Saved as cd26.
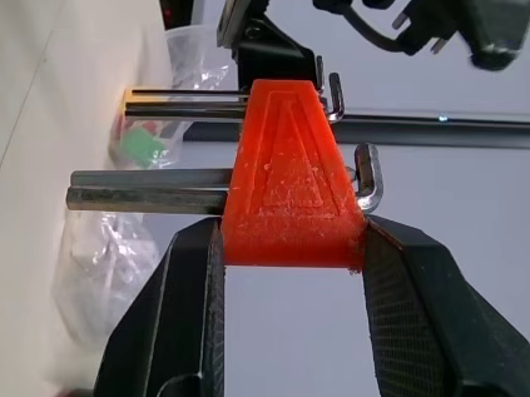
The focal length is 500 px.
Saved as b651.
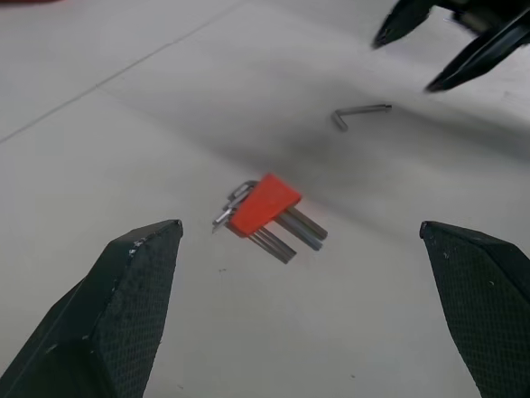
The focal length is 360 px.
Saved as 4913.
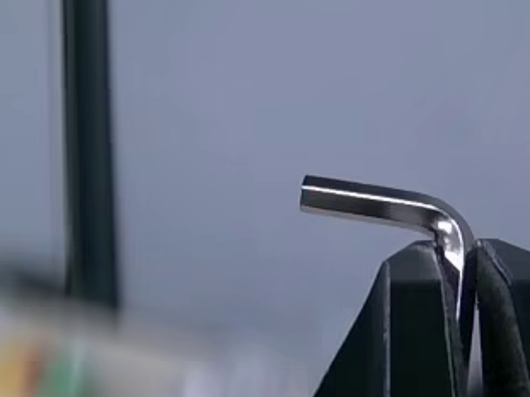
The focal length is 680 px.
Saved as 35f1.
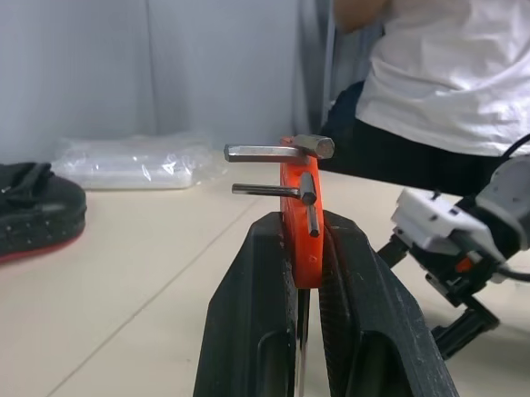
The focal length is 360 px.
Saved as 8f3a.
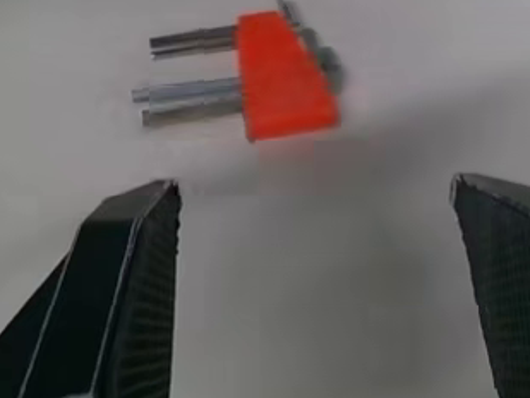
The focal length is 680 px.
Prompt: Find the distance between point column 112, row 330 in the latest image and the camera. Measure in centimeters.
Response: 6.5cm

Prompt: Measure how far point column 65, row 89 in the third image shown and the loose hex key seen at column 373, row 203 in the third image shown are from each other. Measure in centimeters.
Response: 78.7cm

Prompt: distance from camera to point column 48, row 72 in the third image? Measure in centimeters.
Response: 83.8cm

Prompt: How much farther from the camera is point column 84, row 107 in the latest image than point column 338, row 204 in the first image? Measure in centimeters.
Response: 10.8cm

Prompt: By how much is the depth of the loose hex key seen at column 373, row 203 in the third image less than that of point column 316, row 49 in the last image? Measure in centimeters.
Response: 12.9cm

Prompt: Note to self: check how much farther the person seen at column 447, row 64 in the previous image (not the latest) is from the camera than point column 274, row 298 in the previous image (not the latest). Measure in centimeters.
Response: 60.8cm

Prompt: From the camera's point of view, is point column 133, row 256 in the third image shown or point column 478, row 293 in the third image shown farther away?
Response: point column 133, row 256 in the third image shown

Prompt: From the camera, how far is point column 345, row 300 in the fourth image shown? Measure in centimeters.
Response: 6.5cm

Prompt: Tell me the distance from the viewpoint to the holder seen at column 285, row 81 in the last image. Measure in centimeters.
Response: 21.8cm

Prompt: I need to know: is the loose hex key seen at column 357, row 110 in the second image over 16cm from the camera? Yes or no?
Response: yes

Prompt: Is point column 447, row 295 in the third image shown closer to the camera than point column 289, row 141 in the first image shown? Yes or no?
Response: yes

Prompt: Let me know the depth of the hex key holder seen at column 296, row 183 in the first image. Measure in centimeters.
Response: 10.3cm

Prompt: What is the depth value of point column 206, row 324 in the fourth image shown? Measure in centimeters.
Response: 6.5cm

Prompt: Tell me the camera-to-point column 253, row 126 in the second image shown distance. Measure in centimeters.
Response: 28.2cm

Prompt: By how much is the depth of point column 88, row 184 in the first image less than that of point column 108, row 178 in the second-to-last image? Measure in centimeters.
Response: 42.2cm

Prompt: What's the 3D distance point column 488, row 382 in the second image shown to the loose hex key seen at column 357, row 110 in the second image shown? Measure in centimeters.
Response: 27.6cm

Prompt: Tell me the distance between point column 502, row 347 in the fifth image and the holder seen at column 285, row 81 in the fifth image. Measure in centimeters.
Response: 14.5cm

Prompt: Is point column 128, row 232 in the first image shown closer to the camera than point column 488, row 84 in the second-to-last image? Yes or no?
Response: yes

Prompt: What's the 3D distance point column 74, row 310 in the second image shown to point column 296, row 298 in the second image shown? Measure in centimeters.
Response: 14.1cm

